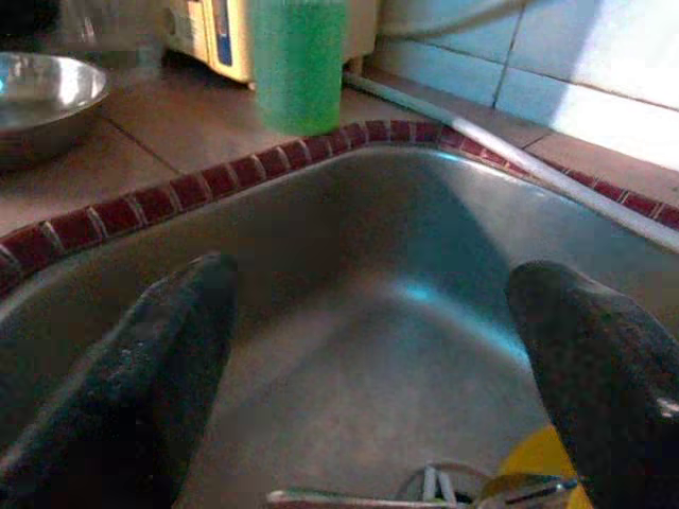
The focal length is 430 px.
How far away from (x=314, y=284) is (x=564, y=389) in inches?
10.82

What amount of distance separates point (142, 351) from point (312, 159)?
0.24 meters

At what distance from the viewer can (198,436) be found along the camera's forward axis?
0.07 meters

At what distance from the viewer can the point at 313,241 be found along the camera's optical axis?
32.1cm

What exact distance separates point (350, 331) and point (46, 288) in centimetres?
22.2

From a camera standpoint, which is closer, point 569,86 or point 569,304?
point 569,304

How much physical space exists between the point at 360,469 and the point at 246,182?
0.20m

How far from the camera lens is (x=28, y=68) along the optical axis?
29.7 cm

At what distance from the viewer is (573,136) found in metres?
0.34

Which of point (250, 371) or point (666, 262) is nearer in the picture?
point (666, 262)

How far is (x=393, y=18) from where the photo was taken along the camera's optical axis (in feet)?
1.34

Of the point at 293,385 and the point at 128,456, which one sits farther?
the point at 293,385

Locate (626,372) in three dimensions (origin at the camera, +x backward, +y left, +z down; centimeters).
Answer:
(-6.3, -4.2, 1.8)

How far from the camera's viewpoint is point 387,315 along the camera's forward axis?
36.3cm

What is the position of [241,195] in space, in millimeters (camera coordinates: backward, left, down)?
(-257, 60, -32)

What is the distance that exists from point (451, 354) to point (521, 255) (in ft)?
0.32

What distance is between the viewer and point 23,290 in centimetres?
18.1

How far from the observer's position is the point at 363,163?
0.32 m

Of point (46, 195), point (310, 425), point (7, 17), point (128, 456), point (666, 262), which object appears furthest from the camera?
point (7, 17)

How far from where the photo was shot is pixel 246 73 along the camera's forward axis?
309 mm

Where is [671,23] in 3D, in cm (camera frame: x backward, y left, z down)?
(-27.8, -21.6, -14.7)

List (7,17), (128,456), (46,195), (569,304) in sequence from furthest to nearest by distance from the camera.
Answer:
(7,17)
(46,195)
(569,304)
(128,456)

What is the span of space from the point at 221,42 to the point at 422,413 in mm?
308
